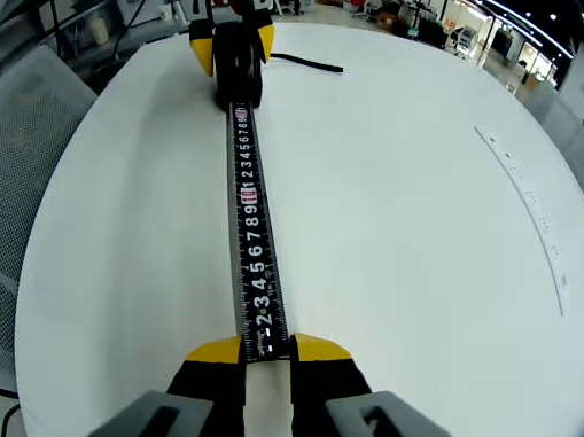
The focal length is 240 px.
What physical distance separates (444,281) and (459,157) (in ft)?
0.530

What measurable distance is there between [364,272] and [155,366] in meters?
0.145

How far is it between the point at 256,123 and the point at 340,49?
28.8 cm

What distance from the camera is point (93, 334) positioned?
0.109 meters

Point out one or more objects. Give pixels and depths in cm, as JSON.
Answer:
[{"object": "blade", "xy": [248, 232], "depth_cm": 14.9}]

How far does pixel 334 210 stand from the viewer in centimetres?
17.4

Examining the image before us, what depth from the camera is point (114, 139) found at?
205 millimetres

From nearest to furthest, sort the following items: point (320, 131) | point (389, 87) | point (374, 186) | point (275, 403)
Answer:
point (275, 403)
point (374, 186)
point (320, 131)
point (389, 87)

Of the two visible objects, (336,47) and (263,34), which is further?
(336,47)

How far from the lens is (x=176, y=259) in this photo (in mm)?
145

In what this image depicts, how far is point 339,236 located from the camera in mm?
163

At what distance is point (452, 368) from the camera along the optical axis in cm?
11.7

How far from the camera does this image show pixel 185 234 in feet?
0.509

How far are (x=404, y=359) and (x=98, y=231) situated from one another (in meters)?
0.242

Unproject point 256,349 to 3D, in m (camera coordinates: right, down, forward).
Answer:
(-0.017, 0.066, 0.109)

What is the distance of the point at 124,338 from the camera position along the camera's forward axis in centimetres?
11.3

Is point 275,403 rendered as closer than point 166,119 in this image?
Yes

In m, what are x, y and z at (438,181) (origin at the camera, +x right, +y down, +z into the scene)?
(0.142, -0.035, 0.202)
